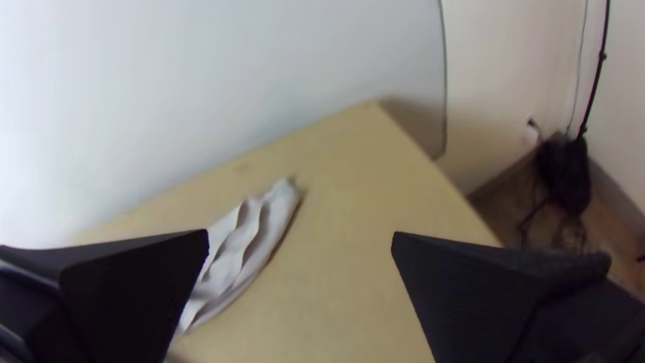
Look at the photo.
From the look of it, the point at column 398, row 99 is 72.2 cm from the camera.
A straight line from the point at column 401, row 253 to the point at column 177, row 282 would be 7.7 cm long.
The estimated distance from the point at column 237, row 219 to the point at column 124, row 163 is 32.8 cm.
Between the point at column 124, row 163 and the point at column 175, row 302, the nearer to the camera turns out to be the point at column 175, row 302.
Straight-line distance, the point at column 398, row 99 to the point at column 385, row 278: 50.3 cm.
The camera sees the point at column 385, row 278 at a depth of 36.6 cm.
Looking through the camera, the point at column 177, row 282 is about 7.9 cm away.
In terms of distance to the camera, between the point at column 237, row 219 and the point at column 401, row 253 the larger belongs to the point at column 237, row 219.
